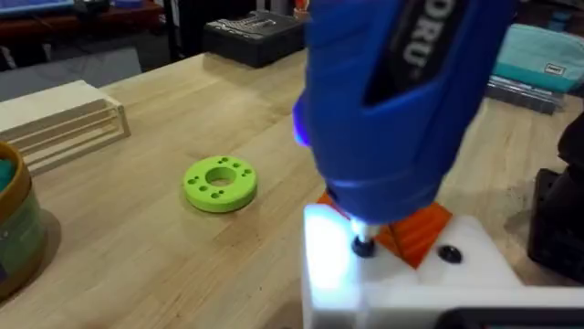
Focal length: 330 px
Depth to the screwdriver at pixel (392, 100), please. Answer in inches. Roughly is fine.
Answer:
4 inches
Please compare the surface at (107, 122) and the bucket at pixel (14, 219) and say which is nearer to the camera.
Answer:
the bucket at pixel (14, 219)
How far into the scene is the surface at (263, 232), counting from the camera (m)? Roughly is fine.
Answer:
0.37 meters
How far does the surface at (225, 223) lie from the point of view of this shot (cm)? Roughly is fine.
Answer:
38 centimeters
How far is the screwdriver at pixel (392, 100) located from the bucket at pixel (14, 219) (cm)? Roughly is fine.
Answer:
31 centimeters
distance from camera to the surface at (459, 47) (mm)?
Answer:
84 millimeters
